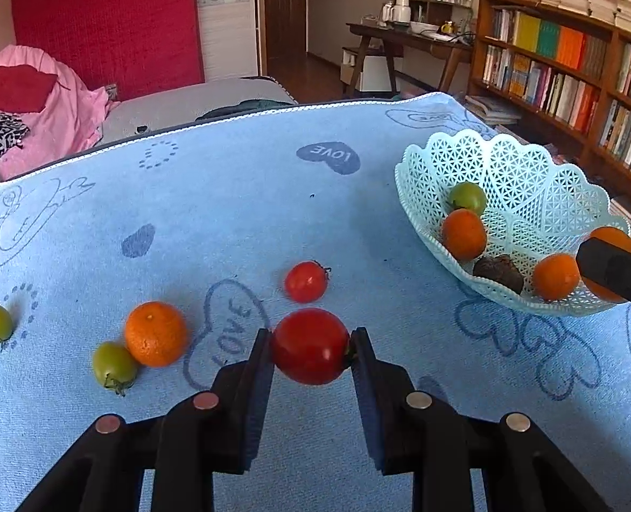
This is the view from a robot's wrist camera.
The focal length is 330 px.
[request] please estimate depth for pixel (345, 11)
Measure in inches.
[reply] 122.1 inches
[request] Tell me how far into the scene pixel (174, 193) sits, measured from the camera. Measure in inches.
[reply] 11.8 inches
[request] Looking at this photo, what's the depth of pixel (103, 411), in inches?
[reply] 6.0 inches
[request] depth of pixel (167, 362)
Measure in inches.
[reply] 6.7 inches
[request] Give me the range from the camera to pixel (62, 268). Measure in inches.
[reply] 8.8 inches
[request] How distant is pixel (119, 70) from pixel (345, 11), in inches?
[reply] 101.9 inches
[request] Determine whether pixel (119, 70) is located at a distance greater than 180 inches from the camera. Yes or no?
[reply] no
